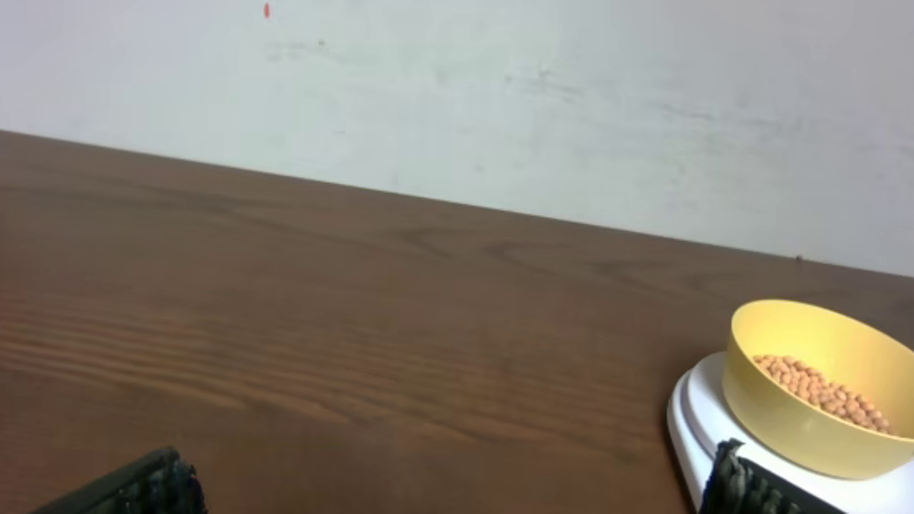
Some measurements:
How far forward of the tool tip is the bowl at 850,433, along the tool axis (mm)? 133
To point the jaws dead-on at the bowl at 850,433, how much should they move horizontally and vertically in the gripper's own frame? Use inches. 7.5 right, then 4.0 down
